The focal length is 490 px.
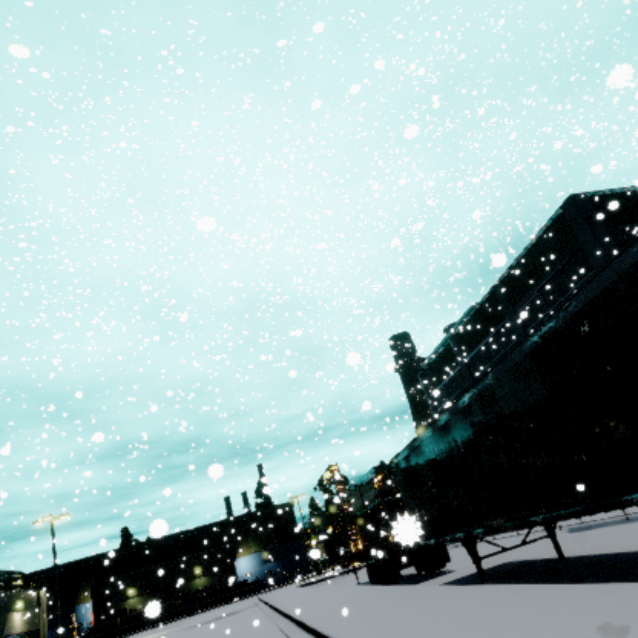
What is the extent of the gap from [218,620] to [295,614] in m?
18.8

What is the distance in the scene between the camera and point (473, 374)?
3866 cm

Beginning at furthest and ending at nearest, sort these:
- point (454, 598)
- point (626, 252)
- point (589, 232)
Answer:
point (589, 232), point (454, 598), point (626, 252)

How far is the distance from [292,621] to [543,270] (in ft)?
79.7

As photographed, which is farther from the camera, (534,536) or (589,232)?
(589,232)

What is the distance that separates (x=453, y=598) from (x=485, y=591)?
59 cm

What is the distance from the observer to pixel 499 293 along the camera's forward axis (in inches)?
1324

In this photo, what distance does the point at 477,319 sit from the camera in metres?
36.9

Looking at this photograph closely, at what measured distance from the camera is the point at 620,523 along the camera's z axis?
44.9ft

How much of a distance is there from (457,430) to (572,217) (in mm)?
20467

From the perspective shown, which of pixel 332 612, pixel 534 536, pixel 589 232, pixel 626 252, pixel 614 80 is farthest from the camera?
pixel 589 232

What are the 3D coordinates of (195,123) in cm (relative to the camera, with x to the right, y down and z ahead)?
(-306, -477, 1289)

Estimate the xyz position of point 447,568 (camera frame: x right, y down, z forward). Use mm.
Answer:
(5235, 10226, 18919)

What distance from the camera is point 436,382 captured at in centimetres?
4483

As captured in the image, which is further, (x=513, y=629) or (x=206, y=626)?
(x=206, y=626)

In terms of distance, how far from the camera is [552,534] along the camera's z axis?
12.0m

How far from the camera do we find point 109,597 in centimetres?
5657

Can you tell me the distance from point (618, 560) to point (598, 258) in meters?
19.6

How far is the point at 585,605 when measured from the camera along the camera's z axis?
4.83 metres

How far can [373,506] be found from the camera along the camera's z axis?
64.6 metres

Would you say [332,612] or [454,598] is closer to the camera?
[454,598]

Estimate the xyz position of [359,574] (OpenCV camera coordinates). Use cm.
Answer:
(302, 1882, 3410)

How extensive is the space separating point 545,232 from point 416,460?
20.6 m
